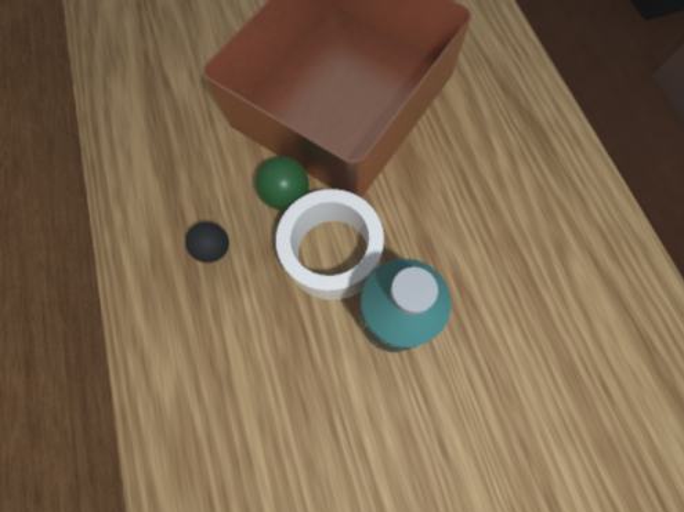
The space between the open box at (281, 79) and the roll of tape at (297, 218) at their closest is 0.016 m.
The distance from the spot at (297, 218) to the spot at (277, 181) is 0.043 m.
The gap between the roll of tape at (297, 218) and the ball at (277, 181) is 0.007 m.
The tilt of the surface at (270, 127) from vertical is 0°.
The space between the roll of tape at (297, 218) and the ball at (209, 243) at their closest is 0.056 m.
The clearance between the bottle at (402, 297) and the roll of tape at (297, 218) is 0.009 m.
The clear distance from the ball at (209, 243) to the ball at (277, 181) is 0.049 m.
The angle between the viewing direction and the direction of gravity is 18°.
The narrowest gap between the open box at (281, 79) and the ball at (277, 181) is 0.008 m.
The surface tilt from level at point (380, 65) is 0°.
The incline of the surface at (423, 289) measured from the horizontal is 0°.
